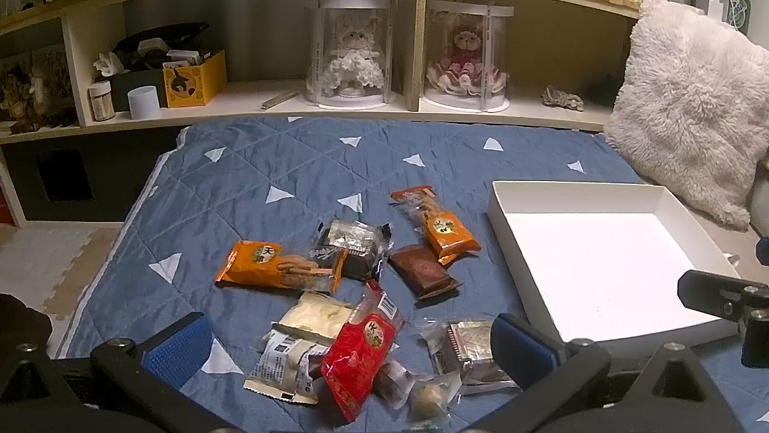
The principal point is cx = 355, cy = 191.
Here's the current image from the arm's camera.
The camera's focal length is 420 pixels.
**Question:** Give three numbers, x, y, z, in metres: the position of the dark snack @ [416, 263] relative to the camera, with axes x right, y down, z forward.
**Answer:** (0.074, 0.051, 0.469)

**Question:** Express the location of the red packet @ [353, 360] relative to the camera as a 3D vector in metres, with the axes being x right, y down, z forward.
**Answer:** (0.003, 0.110, 0.314)

**Question:** Determine the vector, in metres, from the camera's origin to the orange biscuit pack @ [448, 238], with components along x right, y down, z forward.
**Answer:** (0.114, 0.023, 0.484)

